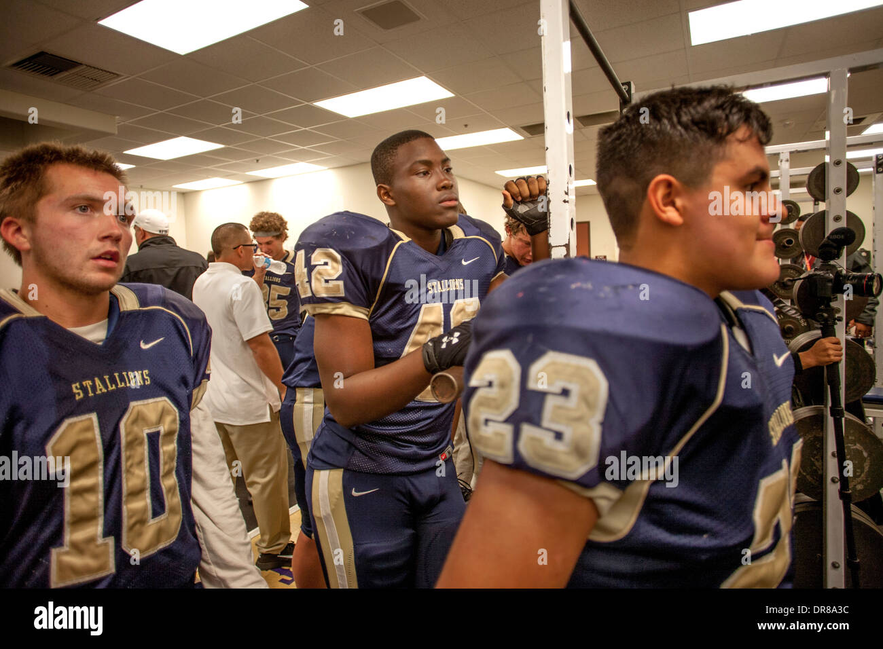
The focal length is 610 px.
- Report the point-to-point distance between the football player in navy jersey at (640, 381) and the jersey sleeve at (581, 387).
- The straight-line distance between the football player in navy jersey at (640, 381) and the jersey sleeve at (581, 387) is 7 cm.
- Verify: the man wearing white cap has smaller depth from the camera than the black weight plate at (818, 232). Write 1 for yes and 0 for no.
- 0
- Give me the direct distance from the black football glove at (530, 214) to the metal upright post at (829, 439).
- Measured in 3D, the distance from the black football glove at (530, 214) to the metal upright post at (829, 439) is 131 cm.
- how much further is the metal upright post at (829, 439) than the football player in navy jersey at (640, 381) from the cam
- The range offset of the metal upright post at (829, 439) beyond the football player in navy jersey at (640, 381) is 123 cm.
